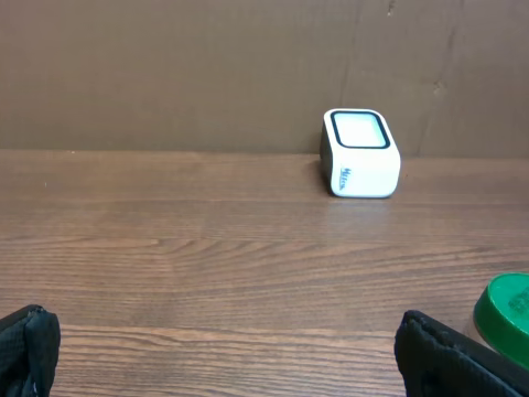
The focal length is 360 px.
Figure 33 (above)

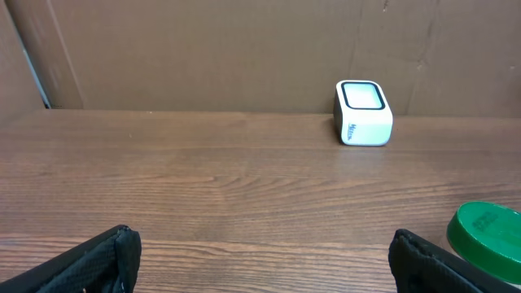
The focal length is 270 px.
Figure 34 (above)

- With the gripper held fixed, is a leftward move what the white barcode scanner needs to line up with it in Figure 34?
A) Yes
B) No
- A)
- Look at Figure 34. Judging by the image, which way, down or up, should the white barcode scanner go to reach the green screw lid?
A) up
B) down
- B)
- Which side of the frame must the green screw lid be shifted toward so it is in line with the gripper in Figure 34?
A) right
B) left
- B)
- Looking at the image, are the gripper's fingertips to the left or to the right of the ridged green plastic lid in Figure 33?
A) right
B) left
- B)
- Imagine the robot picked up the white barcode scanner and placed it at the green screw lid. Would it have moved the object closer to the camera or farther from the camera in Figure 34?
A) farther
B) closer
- B)
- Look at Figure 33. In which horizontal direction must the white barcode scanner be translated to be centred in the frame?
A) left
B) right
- A)
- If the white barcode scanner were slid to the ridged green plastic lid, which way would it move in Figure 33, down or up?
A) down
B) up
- A)
